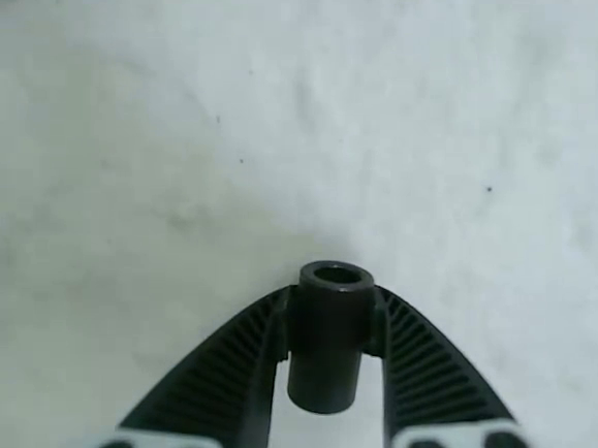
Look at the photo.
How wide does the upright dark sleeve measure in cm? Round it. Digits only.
2
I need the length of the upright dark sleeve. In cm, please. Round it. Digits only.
4
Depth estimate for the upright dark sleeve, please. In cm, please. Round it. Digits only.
11
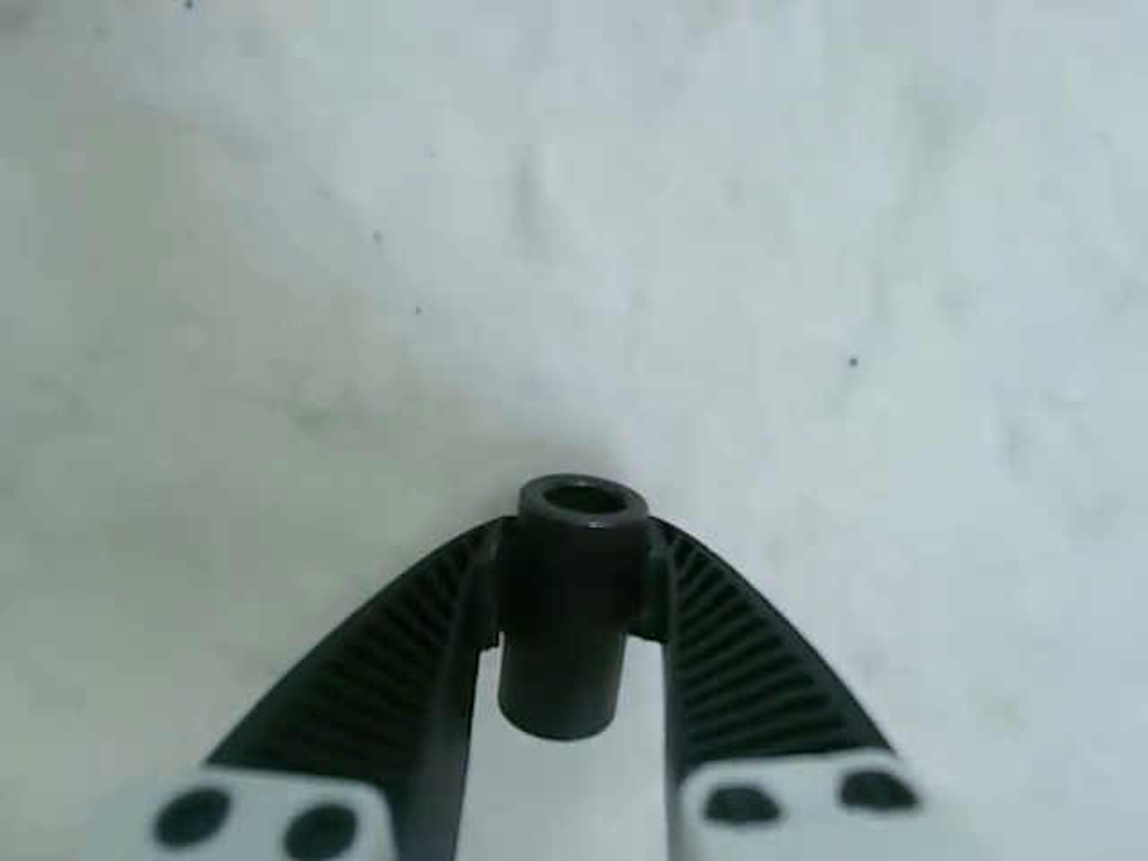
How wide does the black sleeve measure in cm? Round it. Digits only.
2
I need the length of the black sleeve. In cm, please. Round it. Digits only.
4
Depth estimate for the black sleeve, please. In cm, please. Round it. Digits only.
11
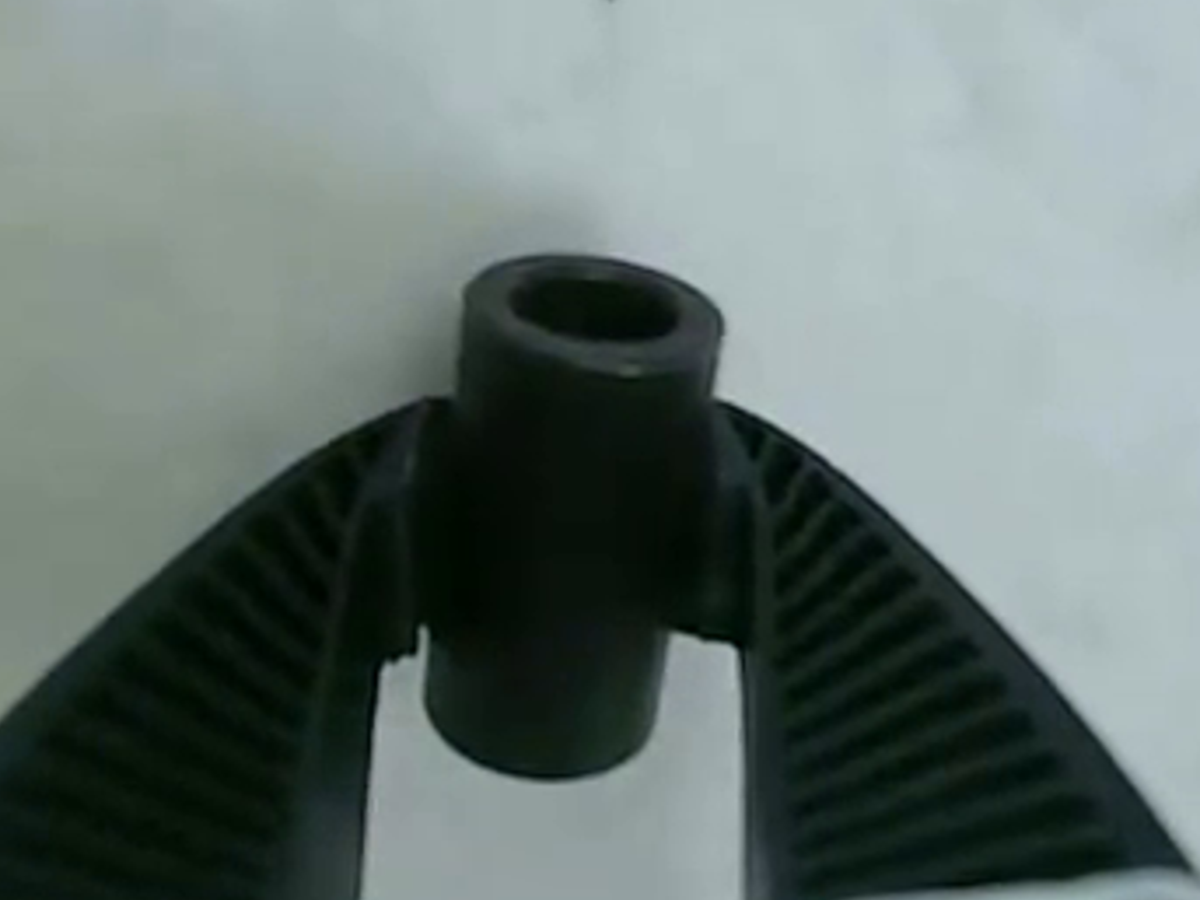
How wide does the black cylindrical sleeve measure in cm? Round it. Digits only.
2
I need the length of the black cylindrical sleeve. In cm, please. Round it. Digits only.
4
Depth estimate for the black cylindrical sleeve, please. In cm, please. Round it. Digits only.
12
